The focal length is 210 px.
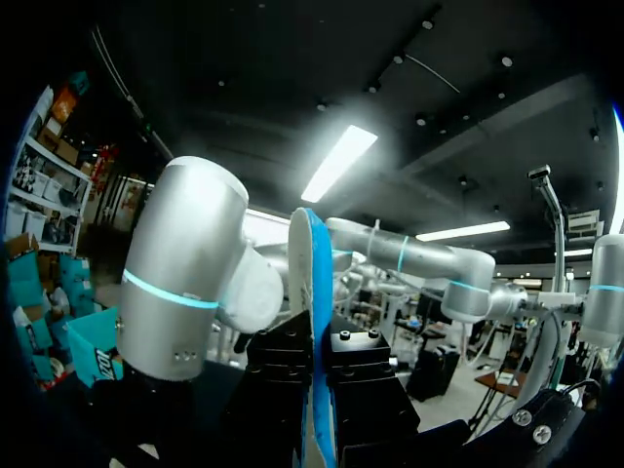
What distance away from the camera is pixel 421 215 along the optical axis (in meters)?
3.837

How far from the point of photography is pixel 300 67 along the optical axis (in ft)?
4.897

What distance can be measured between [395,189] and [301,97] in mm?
2119

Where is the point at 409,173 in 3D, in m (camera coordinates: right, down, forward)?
(1.222, -0.893, 2.468)

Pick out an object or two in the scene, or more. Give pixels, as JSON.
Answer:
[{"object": "insole", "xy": [314, 274]}]

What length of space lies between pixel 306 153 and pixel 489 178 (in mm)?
2840

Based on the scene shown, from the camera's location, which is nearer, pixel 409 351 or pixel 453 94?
pixel 453 94

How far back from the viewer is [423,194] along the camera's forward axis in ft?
10.122

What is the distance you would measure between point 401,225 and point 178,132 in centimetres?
490.1

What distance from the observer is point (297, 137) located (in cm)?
258.3

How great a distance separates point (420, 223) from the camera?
4.165 meters

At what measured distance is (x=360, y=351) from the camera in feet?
0.243

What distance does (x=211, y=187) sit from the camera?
0.138 m

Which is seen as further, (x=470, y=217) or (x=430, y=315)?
(x=470, y=217)

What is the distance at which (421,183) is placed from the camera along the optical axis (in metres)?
2.858

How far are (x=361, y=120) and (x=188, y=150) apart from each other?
3.031 m

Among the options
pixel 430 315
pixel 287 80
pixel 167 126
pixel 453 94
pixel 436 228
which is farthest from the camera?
pixel 436 228

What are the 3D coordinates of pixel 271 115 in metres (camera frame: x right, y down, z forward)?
(-0.582, -1.571, 2.223)
